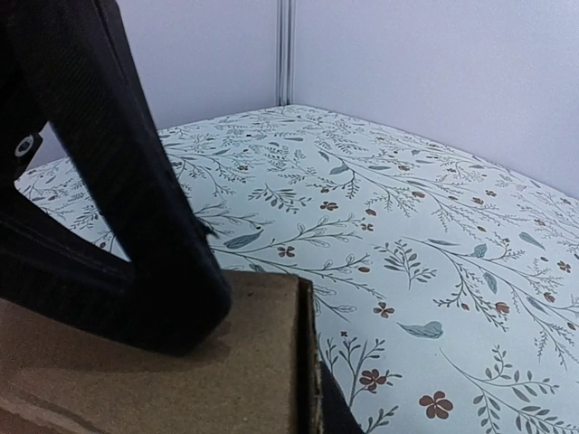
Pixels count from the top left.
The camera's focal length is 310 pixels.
is the box at (250, 380) left or right of the floral table cover at (439, 257) in this picture? left
When the floral table cover at (439, 257) is moved over to the box at (250, 380), does it end up farther from the camera or closer to it? closer
